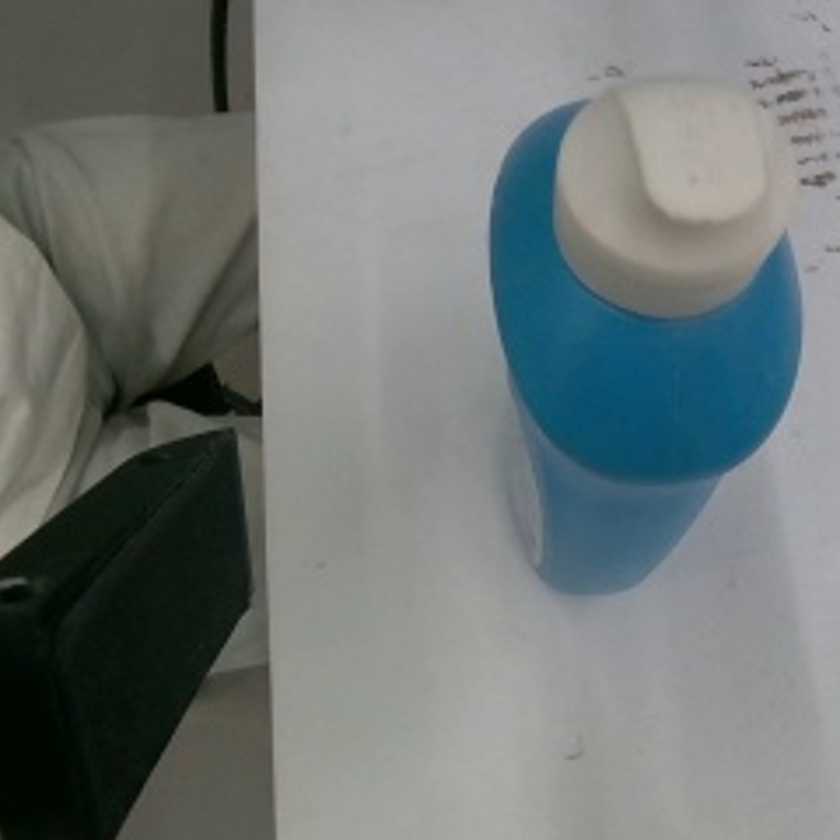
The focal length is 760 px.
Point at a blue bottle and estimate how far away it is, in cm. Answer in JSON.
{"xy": [642, 260], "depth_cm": 9.8}
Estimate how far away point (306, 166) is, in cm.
32.9
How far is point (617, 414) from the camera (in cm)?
11.7
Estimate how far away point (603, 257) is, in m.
0.101
